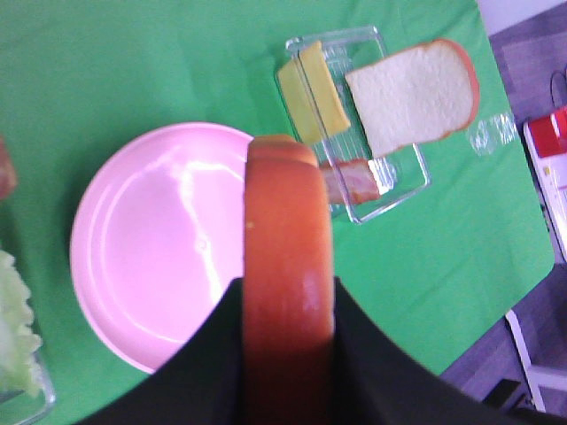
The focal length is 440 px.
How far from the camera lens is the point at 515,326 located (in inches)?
70.73

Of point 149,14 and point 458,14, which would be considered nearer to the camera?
point 149,14

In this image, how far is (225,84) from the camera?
42.1cm

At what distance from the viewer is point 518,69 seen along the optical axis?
2.041 meters

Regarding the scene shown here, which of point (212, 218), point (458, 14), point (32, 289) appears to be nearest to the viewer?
point (32, 289)

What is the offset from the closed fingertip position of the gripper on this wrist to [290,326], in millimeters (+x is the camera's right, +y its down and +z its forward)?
(2, -6, -37)

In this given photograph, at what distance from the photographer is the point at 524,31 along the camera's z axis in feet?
6.981

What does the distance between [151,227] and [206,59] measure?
6.68 inches

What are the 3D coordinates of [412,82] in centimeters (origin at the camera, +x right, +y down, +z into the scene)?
(13.7, -11.6, 45.9)

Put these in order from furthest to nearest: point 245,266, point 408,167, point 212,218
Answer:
point 408,167, point 212,218, point 245,266

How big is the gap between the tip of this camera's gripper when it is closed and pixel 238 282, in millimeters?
17

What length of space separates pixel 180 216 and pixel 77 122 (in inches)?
4.20

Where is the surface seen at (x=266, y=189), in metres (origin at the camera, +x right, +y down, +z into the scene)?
(-0.003, -0.001, 0.090)

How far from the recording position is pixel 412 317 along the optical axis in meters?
0.521

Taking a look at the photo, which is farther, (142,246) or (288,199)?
(142,246)

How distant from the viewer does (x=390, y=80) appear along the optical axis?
1.552 feet

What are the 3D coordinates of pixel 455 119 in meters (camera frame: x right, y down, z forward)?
(0.175, -0.074, 0.442)

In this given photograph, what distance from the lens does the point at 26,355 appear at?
0.810 feet

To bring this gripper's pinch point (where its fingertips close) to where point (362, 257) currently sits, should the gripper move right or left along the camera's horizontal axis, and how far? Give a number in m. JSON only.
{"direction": "right", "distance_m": 0.091}

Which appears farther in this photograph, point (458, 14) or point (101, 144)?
point (458, 14)

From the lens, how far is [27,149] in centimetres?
31.7

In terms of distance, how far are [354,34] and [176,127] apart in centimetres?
26.7

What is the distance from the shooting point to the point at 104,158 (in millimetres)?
346

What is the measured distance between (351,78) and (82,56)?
0.929 feet

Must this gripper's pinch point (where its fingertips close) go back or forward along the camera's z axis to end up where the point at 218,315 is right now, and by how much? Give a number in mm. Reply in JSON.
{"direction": "back", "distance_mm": 26}

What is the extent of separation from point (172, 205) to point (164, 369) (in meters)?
0.297

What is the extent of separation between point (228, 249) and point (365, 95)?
241 mm
